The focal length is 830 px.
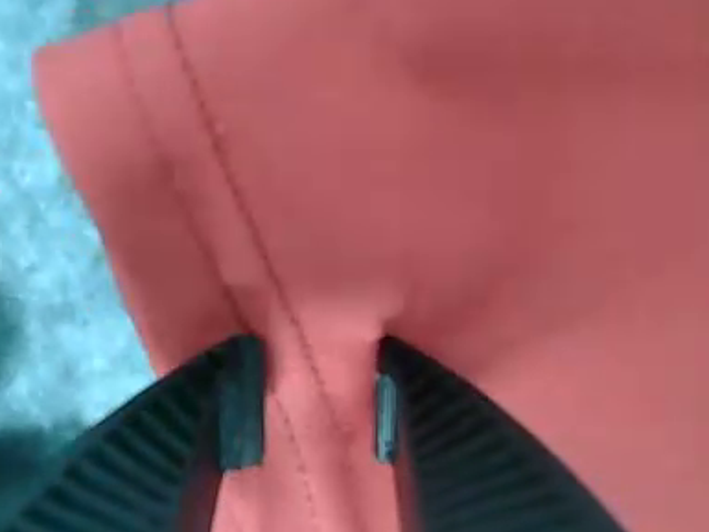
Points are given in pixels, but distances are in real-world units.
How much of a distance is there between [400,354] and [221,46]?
0.054 meters

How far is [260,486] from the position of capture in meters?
0.146

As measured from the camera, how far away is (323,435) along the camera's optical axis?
14.4 centimetres

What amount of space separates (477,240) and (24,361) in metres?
0.080

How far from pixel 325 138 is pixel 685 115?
0.184 feet

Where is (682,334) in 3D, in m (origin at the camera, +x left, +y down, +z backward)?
(-0.054, 0.011, -0.141)

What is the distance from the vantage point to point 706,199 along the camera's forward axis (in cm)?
13.5

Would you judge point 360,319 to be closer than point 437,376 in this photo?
No

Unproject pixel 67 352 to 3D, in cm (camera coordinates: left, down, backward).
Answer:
(4.9, 1.5, -14.1)

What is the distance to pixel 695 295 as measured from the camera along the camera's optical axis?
13.9 cm

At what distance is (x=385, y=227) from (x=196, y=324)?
36 millimetres

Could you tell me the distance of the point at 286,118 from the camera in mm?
129

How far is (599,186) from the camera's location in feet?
0.441

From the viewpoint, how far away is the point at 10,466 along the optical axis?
148 mm

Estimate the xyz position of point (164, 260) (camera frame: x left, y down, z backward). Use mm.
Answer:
(32, -1, -137)

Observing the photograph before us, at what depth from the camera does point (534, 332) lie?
0.142 meters

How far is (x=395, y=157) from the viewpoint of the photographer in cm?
13.2

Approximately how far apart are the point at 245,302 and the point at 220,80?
38mm

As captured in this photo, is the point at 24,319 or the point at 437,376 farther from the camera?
the point at 24,319

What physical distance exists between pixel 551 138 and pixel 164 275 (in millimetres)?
67
